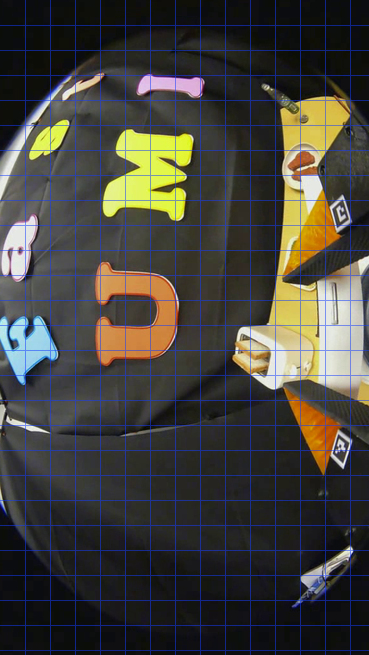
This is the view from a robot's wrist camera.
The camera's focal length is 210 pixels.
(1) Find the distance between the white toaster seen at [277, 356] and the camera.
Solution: 41.0 cm
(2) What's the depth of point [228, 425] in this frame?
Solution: 70.6 cm
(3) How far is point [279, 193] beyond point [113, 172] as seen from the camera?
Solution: 14.3 cm
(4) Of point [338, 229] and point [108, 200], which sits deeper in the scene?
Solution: point [108, 200]
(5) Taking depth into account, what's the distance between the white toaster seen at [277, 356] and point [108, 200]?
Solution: 66.2 cm
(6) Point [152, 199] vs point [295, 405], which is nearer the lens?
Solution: point [295, 405]
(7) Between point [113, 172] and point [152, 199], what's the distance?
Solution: 18.2 cm
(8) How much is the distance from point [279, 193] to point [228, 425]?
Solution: 94.3 cm
